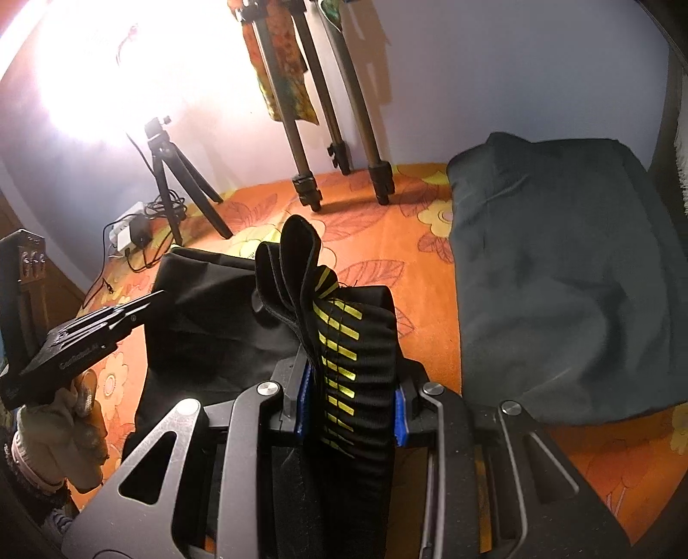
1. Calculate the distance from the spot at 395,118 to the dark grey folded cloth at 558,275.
They're about 27.2 centimeters apart.
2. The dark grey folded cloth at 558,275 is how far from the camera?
I'd estimate 14.1 centimeters.
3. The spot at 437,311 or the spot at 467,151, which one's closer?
the spot at 437,311
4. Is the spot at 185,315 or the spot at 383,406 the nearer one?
That's the spot at 383,406.
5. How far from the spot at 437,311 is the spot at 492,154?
My estimate is 16.9 centimeters.
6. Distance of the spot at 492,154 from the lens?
Close to 21.9 centimeters.
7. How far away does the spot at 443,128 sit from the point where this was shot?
Estimated at 29.6 centimeters.
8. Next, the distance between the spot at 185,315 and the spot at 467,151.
About 31.4 centimeters, straight-line.
